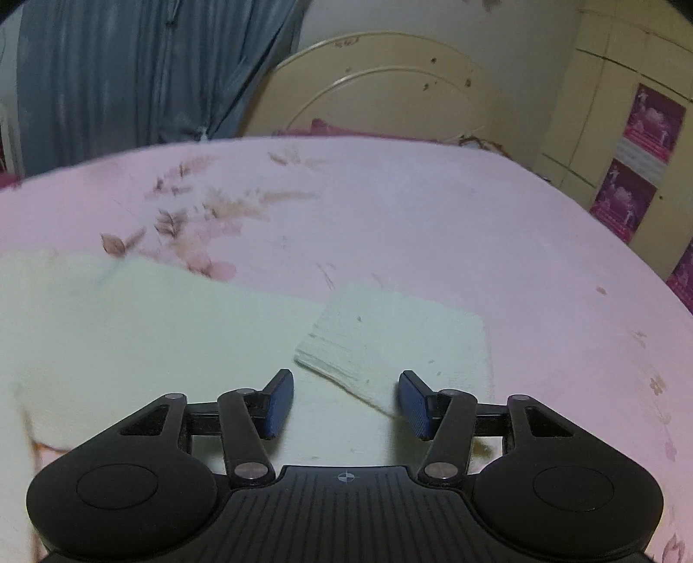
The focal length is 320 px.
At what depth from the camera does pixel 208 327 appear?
190 millimetres

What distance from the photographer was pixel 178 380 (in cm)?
15.9

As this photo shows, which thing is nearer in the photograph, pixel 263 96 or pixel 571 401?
pixel 571 401

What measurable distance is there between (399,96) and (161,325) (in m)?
1.58

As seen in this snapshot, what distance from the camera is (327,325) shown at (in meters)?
0.21

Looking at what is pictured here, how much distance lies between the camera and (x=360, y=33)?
108.4 centimetres

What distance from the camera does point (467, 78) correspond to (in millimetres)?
1346

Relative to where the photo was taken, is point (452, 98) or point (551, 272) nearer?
point (551, 272)

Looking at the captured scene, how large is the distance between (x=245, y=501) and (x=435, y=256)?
0.876ft

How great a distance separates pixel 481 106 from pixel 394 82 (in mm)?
572

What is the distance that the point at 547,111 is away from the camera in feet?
5.23

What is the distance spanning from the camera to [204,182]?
0.33 meters

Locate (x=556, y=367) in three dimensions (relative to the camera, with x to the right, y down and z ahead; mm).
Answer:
(158, 53, 205)

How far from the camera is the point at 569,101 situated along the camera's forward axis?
1471 mm

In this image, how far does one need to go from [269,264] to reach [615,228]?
6.804ft

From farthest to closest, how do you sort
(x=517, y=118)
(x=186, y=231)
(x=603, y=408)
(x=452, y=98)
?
1. (x=517, y=118)
2. (x=452, y=98)
3. (x=186, y=231)
4. (x=603, y=408)

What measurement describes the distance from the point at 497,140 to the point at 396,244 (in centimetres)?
187.8

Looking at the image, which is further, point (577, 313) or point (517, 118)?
point (517, 118)

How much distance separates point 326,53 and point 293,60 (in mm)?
150

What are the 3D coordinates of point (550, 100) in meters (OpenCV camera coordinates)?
(1.350, -1.321, 1.538)

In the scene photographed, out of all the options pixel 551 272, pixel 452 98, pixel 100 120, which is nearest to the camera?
pixel 551 272

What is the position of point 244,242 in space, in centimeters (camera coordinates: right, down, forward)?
(-8.7, -4.6, 25.7)

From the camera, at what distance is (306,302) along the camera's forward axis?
8.63 inches
